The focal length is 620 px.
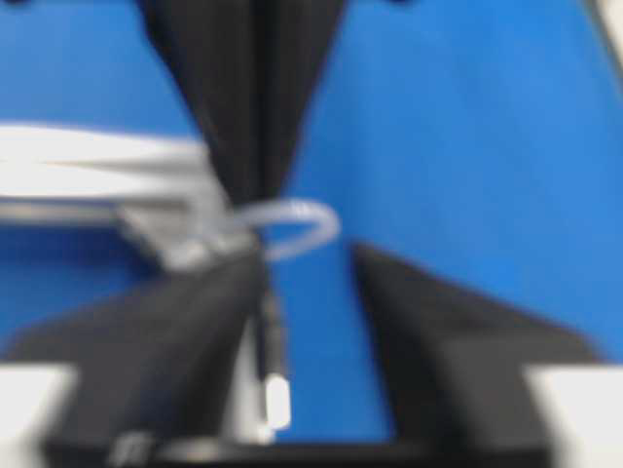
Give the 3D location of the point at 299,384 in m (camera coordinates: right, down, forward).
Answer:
(0.000, 0.062, 0.250)

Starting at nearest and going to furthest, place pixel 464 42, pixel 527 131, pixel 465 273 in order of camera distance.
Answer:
pixel 465 273 < pixel 527 131 < pixel 464 42

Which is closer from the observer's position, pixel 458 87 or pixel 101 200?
pixel 101 200

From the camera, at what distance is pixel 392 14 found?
39.0 centimetres

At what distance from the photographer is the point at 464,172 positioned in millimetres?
329

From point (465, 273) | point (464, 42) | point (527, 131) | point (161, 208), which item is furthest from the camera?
point (464, 42)

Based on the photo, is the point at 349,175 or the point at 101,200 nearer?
the point at 101,200

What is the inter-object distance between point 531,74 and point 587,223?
0.11 metres

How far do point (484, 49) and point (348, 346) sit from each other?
22.6 centimetres

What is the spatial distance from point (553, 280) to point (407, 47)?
0.542 ft

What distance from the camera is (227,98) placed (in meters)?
0.18

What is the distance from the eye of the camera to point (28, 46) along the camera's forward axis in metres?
0.32

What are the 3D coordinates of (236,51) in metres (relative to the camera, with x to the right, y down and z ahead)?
(-0.018, -0.050, 0.174)

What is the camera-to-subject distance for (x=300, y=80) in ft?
0.60

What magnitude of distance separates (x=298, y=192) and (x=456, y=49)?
0.16 metres

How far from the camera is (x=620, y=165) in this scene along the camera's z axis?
352 millimetres

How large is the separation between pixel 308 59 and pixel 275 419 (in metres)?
0.11

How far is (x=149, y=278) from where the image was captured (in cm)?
26.4

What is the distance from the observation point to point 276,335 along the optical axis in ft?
0.64

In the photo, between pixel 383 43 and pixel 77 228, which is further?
pixel 383 43

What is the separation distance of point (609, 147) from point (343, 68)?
0.16 m

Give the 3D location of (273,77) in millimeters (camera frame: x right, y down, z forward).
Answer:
(-8, -45, 182)

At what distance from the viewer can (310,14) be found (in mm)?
172
